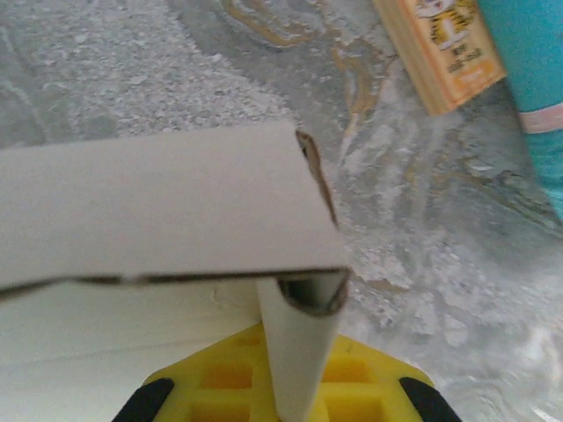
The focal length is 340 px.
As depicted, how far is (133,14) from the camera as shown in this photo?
0.122 meters

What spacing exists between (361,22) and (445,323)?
136 mm

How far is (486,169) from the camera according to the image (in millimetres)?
153

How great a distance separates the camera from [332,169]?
0.140 metres

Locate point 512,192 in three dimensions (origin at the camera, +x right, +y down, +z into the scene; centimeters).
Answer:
(10.6, -0.8, 15.6)

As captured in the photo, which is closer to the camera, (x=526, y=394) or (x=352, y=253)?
(x=352, y=253)

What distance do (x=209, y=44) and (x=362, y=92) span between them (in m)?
0.063

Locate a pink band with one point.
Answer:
(545, 119)

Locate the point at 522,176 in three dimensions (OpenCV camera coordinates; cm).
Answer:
(11.1, -1.6, 15.7)

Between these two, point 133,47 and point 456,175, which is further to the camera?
point 456,175

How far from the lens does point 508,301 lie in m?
0.162

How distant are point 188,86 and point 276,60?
35 mm

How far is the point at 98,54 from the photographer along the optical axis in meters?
0.121

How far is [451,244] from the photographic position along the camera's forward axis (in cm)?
15.4

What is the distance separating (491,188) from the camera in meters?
0.154

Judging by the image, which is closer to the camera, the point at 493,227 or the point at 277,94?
the point at 277,94

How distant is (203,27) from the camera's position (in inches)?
4.97

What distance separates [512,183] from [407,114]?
0.200 feet
